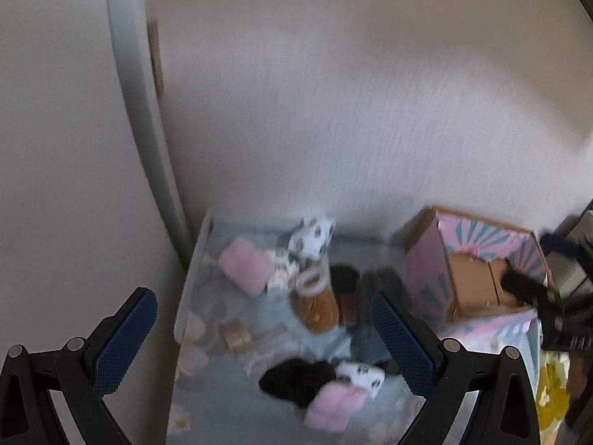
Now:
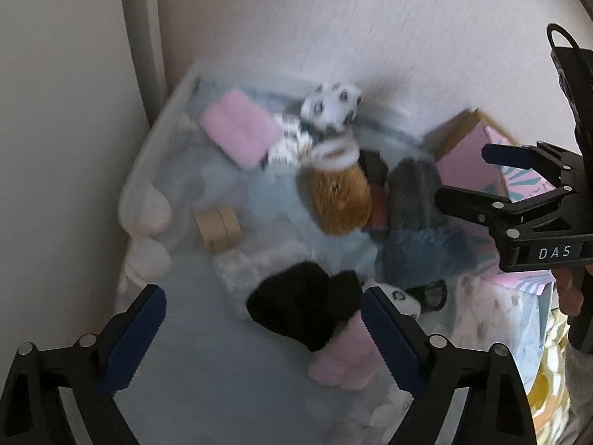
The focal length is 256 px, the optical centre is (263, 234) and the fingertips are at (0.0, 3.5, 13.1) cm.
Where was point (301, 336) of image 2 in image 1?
[295, 400]
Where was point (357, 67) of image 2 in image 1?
[328, 201]
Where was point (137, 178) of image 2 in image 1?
[181, 308]
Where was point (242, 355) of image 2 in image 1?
[257, 414]
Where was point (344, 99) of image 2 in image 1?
[318, 233]
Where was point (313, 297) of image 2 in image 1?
[299, 377]
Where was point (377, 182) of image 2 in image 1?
[348, 291]
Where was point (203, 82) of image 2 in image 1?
[215, 222]
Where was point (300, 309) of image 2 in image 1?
[292, 384]
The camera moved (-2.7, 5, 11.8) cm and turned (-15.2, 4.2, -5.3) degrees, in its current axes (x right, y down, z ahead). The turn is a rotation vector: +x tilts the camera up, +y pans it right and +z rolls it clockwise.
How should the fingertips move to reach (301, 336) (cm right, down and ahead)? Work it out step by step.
In image 1: (295, 400)
Lens distortion: noticeable, but triangulation still works here
Corrected for the turn = (295, 400) rotated by (15.2, -4.2, 5.3) degrees = (263, 317)
Parallax in x = 263 - 301 = -38 px
Pixels from centre = 263 - 263 = 0 px
Depth = (focal length * move right - pixels from centre * move ahead) / parallax = (256 * (-2.7) - 0 * 11.8) / (-38) = (-691.2 - 0) / (-38) = -691.2 / (-38) = 18.2 cm
Right of the camera ~ 2.8 cm
Down from the camera ~ 7.8 cm
Offset = (right, down, depth) - fingertips = (2.8, 7.8, 18.2) - (0.0, 3.5, 13.1) = (2.8, 4.3, 5.1) cm
Would closing now pinch that exact spot? no
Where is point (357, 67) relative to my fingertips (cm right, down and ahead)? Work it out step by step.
In image 1: (328, 201)
Lens distortion: too large to triangulate
Estimated depth ~ 21.0 cm
Right of the camera ~ 9.7 cm
Down from the camera ~ -17.3 cm
Offset = (right, down, depth) - fingertips = (9.7, -17.3, 21.0) - (0.0, 3.5, 13.1) = (9.7, -20.8, 7.9) cm
Would closing now pinch that exact spot? no
